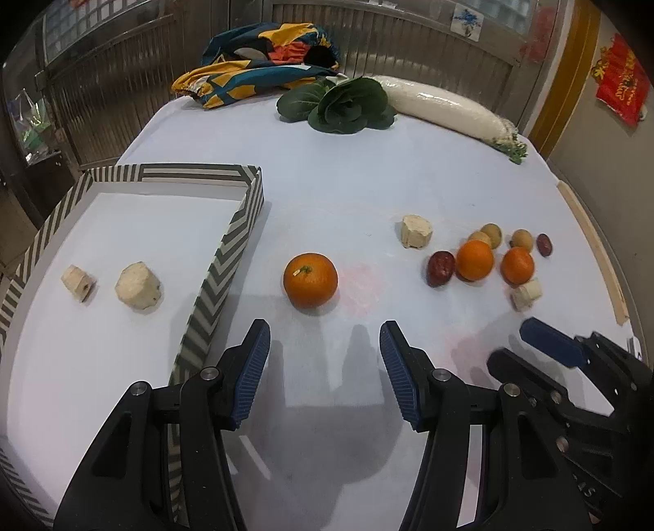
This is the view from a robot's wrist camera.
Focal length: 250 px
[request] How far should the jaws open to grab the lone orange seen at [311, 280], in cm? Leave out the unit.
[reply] 3.2
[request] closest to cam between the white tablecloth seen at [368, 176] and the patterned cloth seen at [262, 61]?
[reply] white tablecloth
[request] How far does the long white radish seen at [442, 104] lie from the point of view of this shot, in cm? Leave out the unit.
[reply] 32.1
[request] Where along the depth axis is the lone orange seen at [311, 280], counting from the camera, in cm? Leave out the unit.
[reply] 13.7
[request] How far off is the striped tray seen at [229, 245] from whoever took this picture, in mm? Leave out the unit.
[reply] 145
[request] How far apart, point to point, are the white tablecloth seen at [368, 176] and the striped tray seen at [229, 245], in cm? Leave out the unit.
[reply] 16.0
